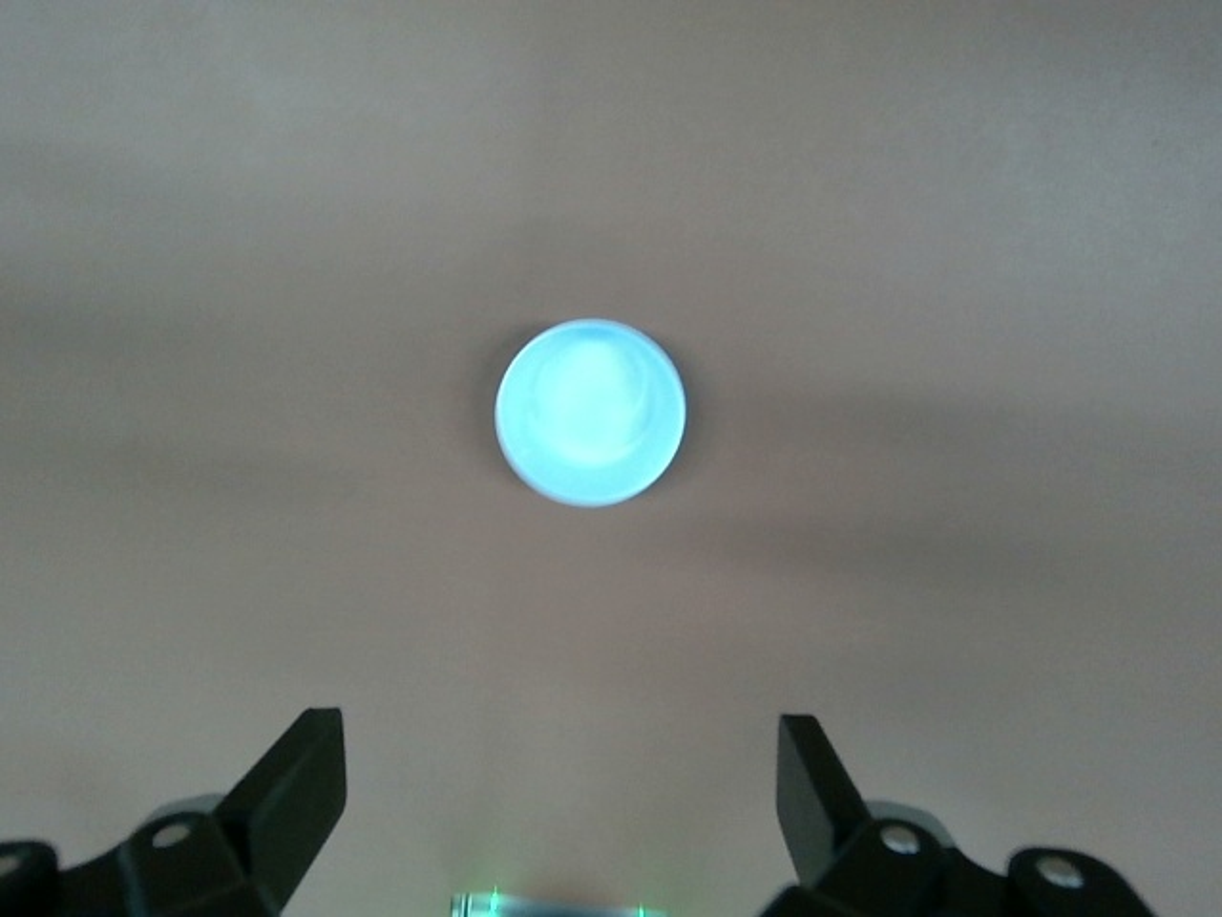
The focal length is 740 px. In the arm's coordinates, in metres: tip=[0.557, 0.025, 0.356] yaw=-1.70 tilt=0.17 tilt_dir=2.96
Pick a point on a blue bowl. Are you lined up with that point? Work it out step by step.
Blue bowl: pixel (592, 409)
Going straight down, the gripper lands at: (599, 398)
Offset right in the image ≈ -0.005 m
Offset up in the image ≈ -0.008 m
Image right, in the arm's axes = (cos(yaw), sin(yaw)) = (cos(-1.70), sin(-1.70)) = (-0.129, -0.992)
Image up, in the arm's axes = (-sin(yaw), cos(yaw)) = (0.992, -0.129)
Move = offset right × image right + offset up × image up = -0.005 × (-0.129, -0.992) + (-0.008) × (0.992, -0.129) = (-0.007, 0.006) m
Target = tip + move = (0.557, 0.025) + (-0.007, 0.006) = (0.550, 0.031) m
Length of the move = √((-0.007)² + 0.006²) = 0.009 m
Lined up (within 0.02 m)? 0.009 < 0.02, so yes
